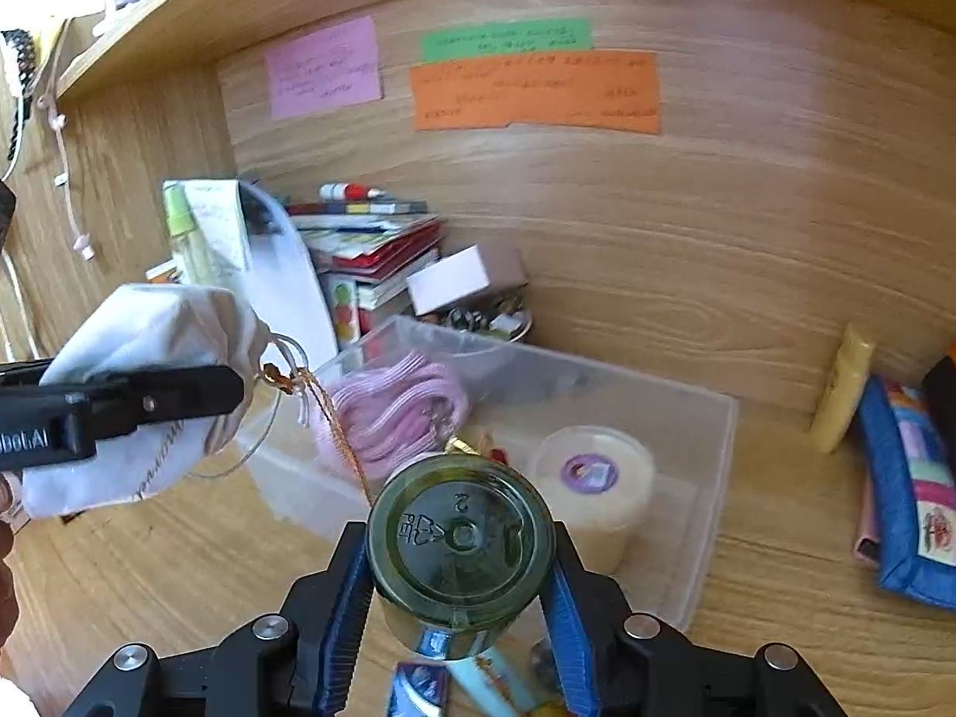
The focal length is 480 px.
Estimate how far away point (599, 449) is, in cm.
24.2
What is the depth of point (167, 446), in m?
0.153
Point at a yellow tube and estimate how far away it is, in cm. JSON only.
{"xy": [852, 363], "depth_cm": 24.7}
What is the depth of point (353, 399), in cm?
31.1
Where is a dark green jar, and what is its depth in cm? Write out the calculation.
Location: (460, 534)
Edge pixels: (374, 577), (553, 528)
Apparent size = sqrt((553 - 374)**2 + (577 - 528)**2) = 186 px
Physical size ~ 4.2 cm
Distance from the camera = focal length * physical size / apparent size = 480 * 4.2 / 186 = 10.8 cm
